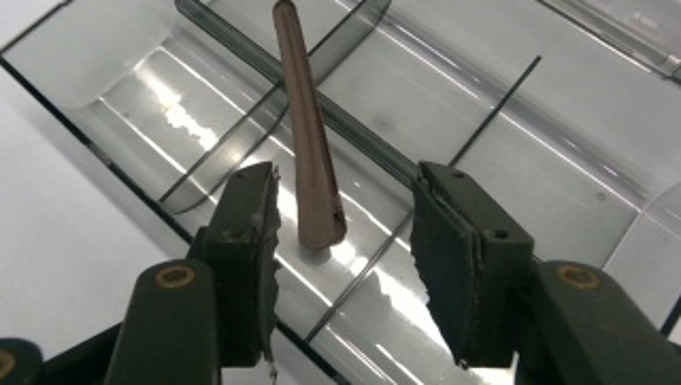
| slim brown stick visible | Yes |
